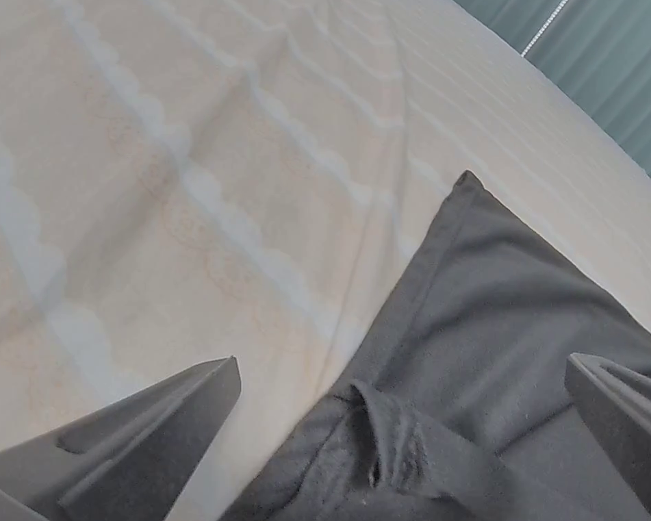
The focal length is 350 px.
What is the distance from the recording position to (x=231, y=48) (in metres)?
0.226

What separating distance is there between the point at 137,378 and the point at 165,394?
1.53 inches

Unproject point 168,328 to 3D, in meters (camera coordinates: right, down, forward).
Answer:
(-0.056, 0.025, 0.126)

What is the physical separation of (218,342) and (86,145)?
105 millimetres

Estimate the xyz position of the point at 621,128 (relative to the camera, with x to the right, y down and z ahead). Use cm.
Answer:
(122.3, -51.2, 107.6)

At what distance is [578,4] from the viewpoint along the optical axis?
3.062 feet

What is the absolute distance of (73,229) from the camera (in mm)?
125

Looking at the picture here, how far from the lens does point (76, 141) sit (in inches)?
5.57

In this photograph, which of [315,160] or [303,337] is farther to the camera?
[315,160]

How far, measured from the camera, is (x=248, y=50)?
0.761 feet

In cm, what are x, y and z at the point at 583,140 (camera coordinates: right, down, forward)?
(54.7, -24.1, 59.7)

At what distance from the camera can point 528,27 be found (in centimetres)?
110.9

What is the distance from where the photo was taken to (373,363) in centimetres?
14.4

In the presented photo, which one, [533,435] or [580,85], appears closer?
[533,435]

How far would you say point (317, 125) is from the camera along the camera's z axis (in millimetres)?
219

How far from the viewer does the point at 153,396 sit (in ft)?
0.267

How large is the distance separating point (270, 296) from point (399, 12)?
1.883 ft

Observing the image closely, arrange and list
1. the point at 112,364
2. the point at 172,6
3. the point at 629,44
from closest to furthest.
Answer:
1. the point at 112,364
2. the point at 172,6
3. the point at 629,44

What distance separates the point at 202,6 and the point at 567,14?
1.506m

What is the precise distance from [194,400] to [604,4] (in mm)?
1681

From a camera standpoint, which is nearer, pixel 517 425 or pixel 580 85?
pixel 517 425

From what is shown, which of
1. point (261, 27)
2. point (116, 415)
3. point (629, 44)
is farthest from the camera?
point (629, 44)

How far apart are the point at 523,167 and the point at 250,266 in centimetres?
31.4
